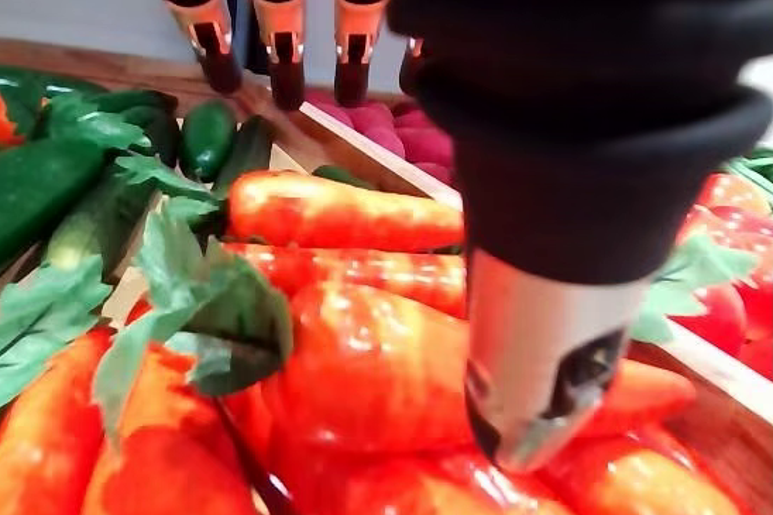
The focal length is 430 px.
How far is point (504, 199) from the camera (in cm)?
6.2
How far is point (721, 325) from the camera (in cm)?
17.3
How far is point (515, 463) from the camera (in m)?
0.09
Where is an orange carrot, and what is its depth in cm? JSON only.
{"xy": [33, 477], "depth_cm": 9.5}
